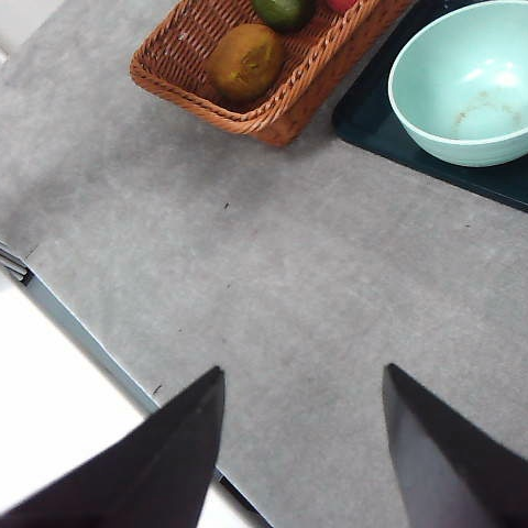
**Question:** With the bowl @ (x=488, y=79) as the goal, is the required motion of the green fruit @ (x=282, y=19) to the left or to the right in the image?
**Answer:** Right

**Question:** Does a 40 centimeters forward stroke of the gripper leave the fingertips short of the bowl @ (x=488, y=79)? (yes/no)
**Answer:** No

